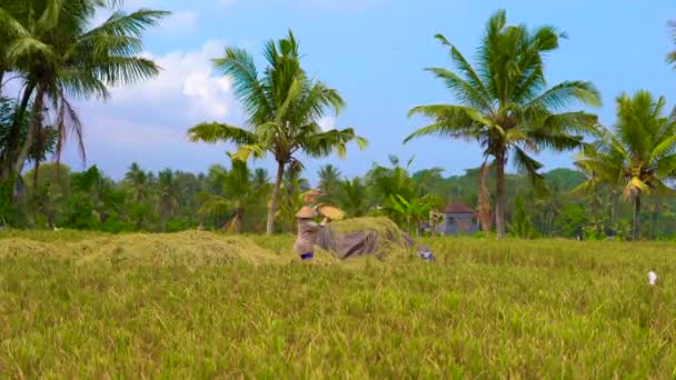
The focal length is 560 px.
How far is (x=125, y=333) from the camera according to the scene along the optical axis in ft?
10.4

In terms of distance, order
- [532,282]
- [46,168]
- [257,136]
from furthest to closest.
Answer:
1. [46,168]
2. [257,136]
3. [532,282]

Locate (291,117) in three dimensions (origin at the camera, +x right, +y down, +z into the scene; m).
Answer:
(-1.68, -2.65, 20.41)

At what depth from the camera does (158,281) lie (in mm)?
5250

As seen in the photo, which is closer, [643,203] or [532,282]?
[532,282]

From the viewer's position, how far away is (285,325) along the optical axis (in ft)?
11.2

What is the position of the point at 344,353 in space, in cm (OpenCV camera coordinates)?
(3, 79, 270)

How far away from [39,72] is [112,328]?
20124 millimetres

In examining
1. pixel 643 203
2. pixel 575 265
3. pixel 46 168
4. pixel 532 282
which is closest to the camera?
pixel 532 282

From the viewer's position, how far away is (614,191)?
200ft

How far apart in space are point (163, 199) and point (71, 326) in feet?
215

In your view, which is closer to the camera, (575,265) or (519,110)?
(575,265)

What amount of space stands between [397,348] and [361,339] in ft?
0.63

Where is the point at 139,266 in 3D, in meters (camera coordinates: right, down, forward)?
(-2.24, 0.86, 6.35)

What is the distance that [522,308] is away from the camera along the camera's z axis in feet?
13.1

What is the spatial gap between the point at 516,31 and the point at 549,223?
178 ft

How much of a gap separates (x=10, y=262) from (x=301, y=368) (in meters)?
5.74

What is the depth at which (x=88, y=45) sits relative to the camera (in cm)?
2088

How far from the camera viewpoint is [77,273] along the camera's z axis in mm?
5648

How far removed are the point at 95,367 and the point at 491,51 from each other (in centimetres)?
2075

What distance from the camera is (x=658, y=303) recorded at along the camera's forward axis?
14.3 ft

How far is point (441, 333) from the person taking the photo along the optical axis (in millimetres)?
3197

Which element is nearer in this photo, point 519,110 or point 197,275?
point 197,275
